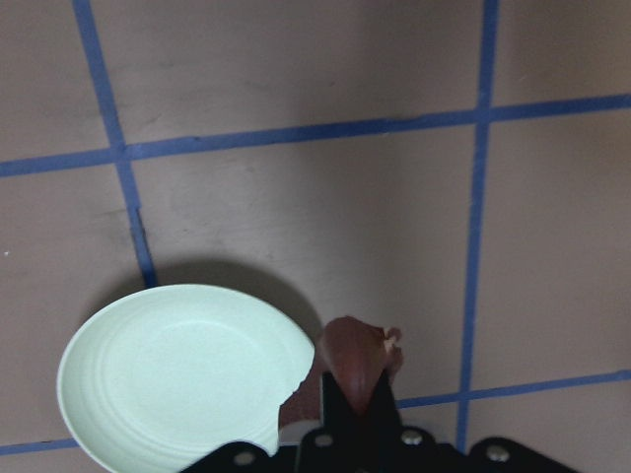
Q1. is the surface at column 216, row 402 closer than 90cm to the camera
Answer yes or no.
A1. Yes.

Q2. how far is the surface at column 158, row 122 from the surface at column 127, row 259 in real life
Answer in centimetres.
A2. Roughly 10.3cm.

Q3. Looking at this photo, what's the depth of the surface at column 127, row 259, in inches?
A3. Roughly 13.0in.

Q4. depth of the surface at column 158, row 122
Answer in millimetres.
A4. Roughly 297mm.

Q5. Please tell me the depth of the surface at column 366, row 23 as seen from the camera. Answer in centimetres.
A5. Roughly 28.5cm.

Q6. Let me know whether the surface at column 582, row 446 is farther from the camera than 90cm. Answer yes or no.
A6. No.

